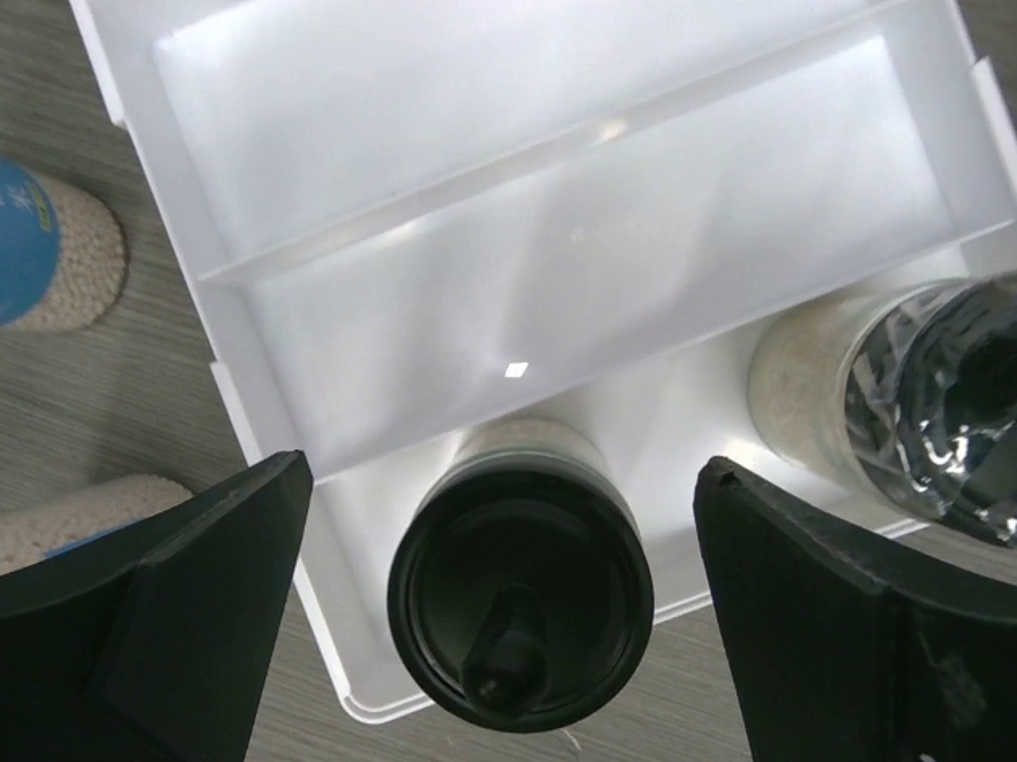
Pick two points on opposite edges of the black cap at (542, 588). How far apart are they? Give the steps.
Actual size ≈ 6.1 cm
Opposite edges: (393, 638), (644, 555)
Size in pixels = √((644 − 393)² + (638 − 555)²) = 264 px
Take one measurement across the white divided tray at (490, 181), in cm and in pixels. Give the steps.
Actual size ≈ 26.5 cm
Opposite edges: (217, 359), (991, 77)
Size in pixels = √((991 − 217)² + (359 − 77)²) = 824 px
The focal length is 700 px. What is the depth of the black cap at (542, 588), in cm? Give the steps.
Distance from the camera = focal length × actual size ÷ size in pixels = 700 × 6.1 ÷ 264 = 16.2 cm
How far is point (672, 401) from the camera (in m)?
0.262
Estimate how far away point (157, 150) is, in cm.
24.1
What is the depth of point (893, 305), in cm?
17.4
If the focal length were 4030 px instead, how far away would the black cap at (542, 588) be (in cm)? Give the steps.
Distance from the camera = focal length × actual size ÷ size in pixels = 4030 × 6.1 ÷ 264 = 93.1 cm
